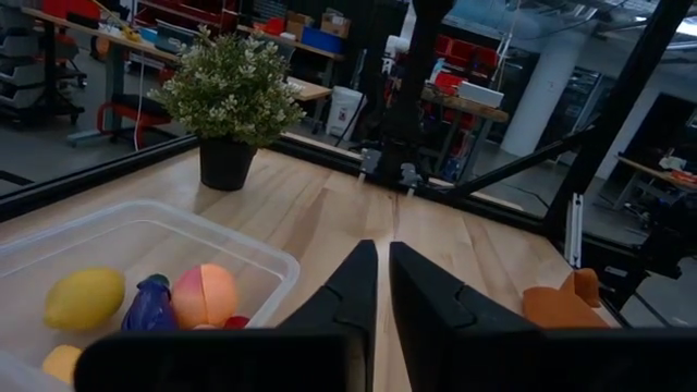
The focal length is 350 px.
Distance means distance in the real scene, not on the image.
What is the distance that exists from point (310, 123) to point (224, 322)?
4883 mm

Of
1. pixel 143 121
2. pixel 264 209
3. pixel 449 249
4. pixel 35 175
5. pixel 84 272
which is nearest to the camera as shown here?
pixel 84 272

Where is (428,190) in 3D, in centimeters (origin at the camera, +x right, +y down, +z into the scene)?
(17.4, -2.2, 79.4)

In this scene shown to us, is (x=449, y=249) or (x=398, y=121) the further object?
(x=398, y=121)

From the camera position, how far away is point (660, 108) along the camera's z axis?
4.745m

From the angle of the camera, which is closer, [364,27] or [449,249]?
[449,249]

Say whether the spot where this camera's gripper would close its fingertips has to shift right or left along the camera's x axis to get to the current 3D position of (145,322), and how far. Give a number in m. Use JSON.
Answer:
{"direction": "left", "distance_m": 0.151}

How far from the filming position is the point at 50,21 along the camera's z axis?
8.024 feet

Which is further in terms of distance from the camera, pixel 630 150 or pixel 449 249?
pixel 630 150

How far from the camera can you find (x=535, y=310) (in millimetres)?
430

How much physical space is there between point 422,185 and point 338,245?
1.299ft

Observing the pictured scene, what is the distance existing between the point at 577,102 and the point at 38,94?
21.039ft

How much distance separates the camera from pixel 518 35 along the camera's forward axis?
5.112 metres

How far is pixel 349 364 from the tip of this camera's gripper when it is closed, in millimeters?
74

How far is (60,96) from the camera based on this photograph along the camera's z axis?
3.023m

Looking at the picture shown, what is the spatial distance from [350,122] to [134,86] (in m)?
2.573

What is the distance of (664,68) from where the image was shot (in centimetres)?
460.8

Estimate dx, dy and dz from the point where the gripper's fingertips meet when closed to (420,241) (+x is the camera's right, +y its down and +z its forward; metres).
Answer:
(0.106, 0.050, 0.479)

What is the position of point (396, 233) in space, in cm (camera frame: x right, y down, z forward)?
(7.6, 5.6, 58.8)

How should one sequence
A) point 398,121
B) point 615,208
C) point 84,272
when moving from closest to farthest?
point 84,272
point 398,121
point 615,208

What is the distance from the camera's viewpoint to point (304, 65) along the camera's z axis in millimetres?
5304

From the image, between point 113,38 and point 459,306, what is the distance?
3031 mm

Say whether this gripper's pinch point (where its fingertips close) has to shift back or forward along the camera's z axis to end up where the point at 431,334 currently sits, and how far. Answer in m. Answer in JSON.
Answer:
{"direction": "back", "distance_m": 0.042}

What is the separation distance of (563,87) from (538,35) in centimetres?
84.4

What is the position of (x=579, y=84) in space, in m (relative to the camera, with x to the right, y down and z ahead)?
(3.368, -1.702, 5.141)

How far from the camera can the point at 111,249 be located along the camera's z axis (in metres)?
0.330

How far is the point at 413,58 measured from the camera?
0.622 metres
